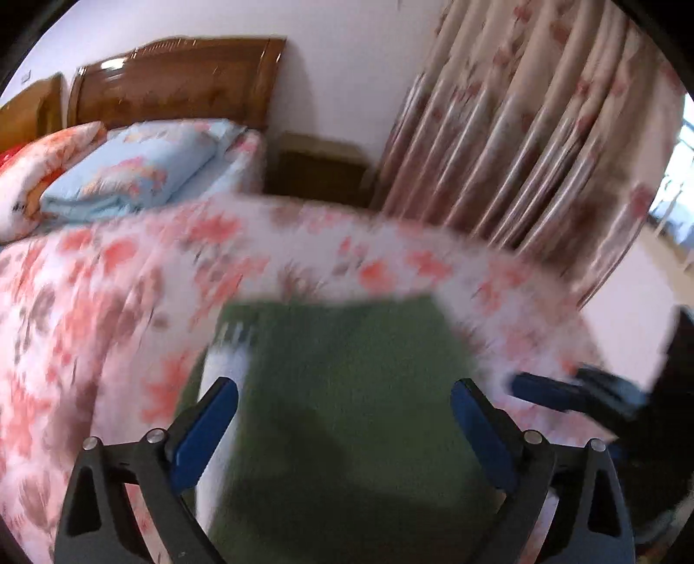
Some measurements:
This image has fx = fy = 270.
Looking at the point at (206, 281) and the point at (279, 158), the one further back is the point at (279, 158).
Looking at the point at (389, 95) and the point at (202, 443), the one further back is the point at (389, 95).
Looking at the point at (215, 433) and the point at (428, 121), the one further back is the point at (428, 121).
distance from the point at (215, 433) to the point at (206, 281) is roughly 19.6 centimetres
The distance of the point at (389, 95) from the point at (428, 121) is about 45.4 centimetres.
